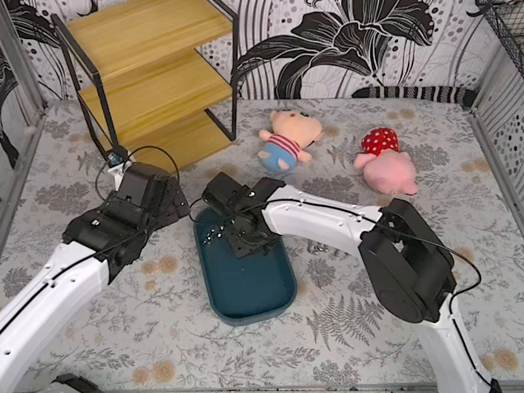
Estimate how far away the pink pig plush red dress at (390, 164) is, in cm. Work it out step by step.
True size ≈ 18.5 cm
Edges: (362, 135), (418, 192)
Size in the image = √((418 − 362)² + (192 − 135)²) = 80 px
Focal length ≈ 460 px
Distance = focal length × true size / size in the image = 460 × 18.5 / 80 = 106.4 cm
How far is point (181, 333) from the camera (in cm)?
85.8
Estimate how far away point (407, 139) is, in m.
1.152
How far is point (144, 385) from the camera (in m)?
0.800
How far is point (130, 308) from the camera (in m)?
0.888
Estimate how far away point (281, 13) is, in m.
1.078
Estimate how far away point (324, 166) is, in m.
1.098
